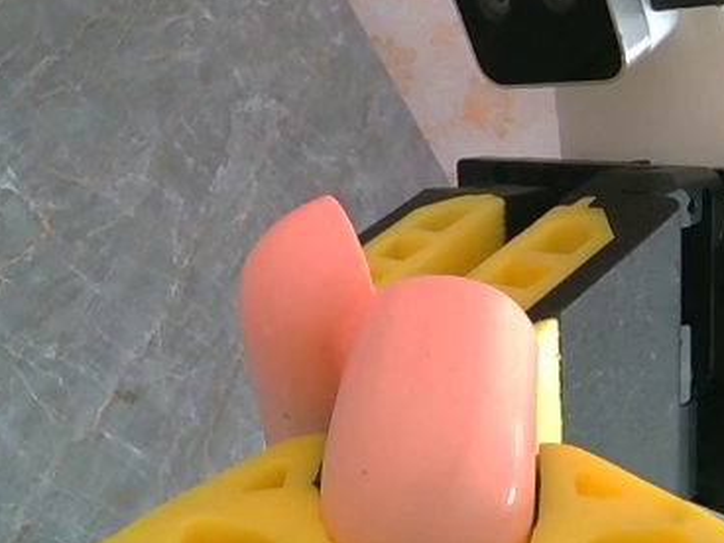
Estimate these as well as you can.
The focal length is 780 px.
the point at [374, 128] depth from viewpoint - 0.567 m
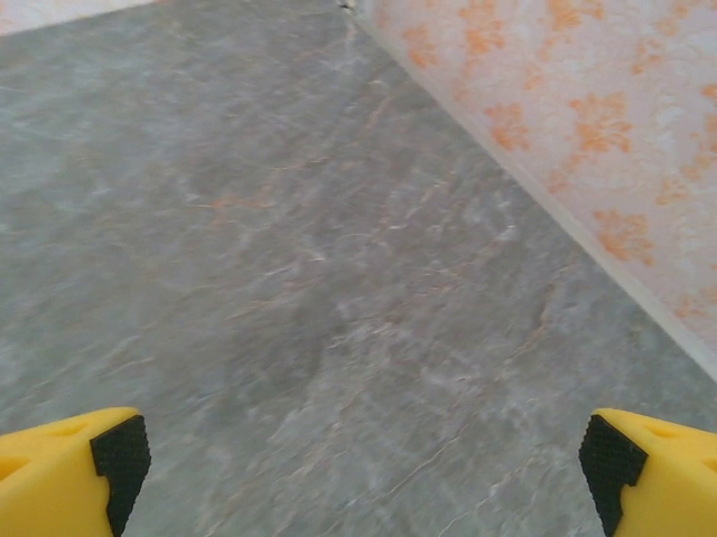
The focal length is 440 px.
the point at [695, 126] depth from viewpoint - 0.274 m
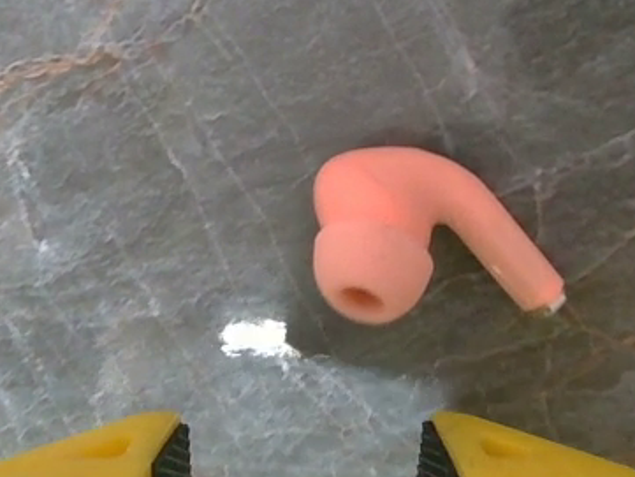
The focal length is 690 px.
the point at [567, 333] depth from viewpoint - 0.089 m
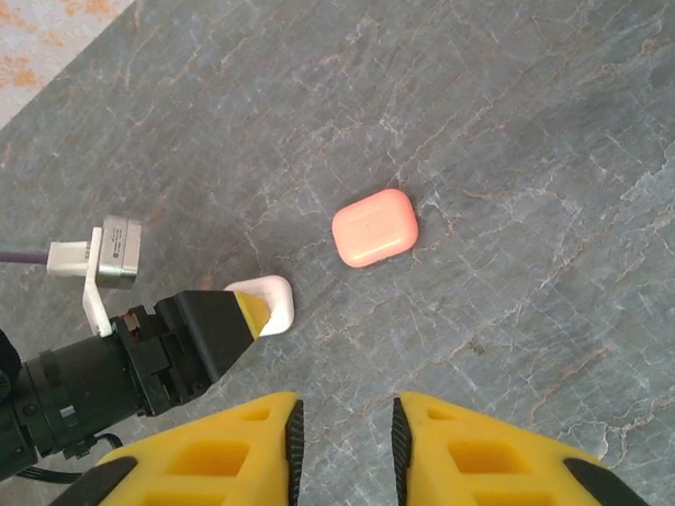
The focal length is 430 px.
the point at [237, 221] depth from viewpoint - 0.374 m
